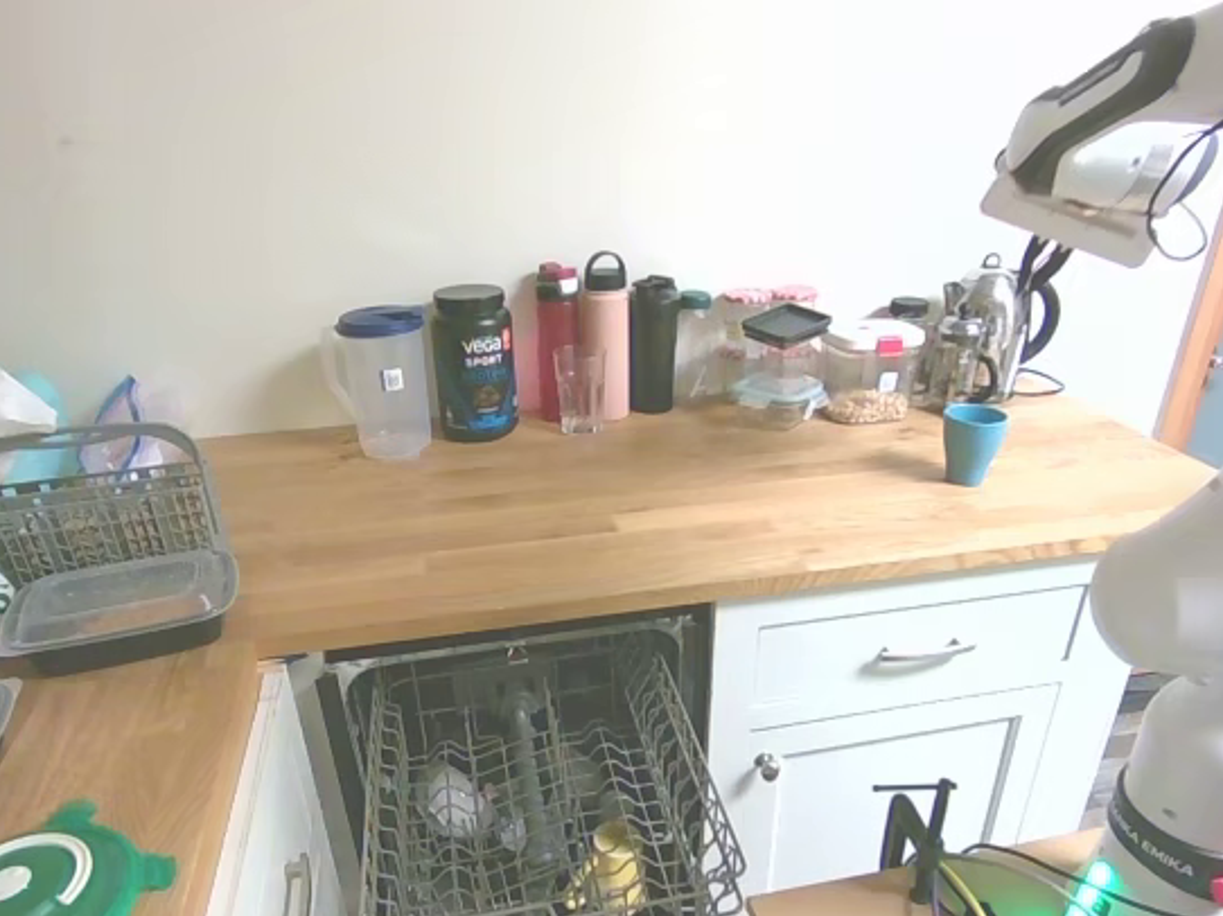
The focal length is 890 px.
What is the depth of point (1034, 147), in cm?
84.8
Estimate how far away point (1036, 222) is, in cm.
105.1
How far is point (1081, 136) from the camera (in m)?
0.788
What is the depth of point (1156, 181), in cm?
84.5
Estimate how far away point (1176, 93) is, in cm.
68.9
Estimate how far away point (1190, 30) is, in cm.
67.6
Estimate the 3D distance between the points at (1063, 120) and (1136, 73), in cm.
9.4
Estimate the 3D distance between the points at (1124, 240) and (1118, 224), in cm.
2.1
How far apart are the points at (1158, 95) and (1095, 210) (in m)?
0.326
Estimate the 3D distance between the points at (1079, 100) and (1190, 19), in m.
0.107
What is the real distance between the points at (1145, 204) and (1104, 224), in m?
0.157
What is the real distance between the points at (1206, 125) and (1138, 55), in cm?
7.8
